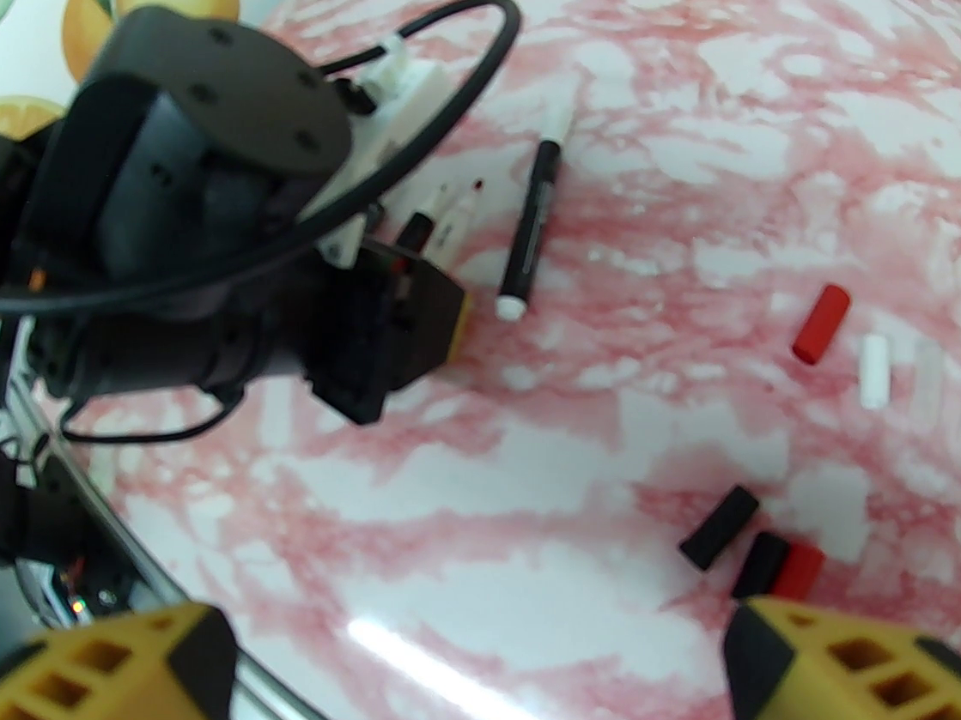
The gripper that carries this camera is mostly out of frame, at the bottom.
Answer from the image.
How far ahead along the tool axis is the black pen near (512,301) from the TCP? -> Something like 8.3 in.
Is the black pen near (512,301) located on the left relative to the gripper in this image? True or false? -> False.
